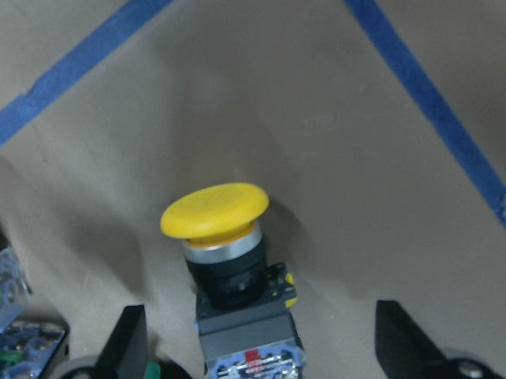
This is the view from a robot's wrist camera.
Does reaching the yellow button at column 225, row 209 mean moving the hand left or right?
Left.

